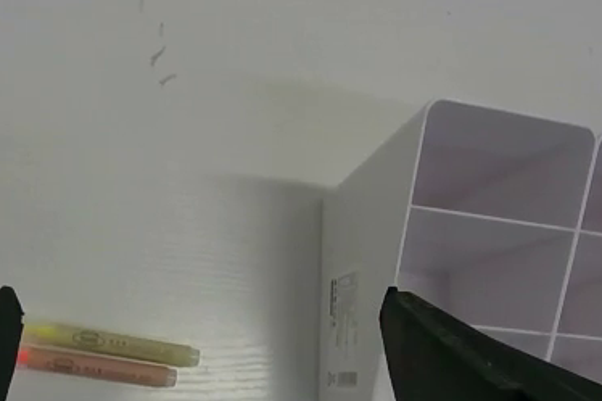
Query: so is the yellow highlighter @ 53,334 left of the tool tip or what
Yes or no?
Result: Yes.
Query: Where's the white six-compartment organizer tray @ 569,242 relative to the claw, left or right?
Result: Right.
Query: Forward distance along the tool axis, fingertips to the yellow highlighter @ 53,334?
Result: ~0.094 m.
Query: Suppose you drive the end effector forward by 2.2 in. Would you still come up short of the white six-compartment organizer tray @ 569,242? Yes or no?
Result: Yes.
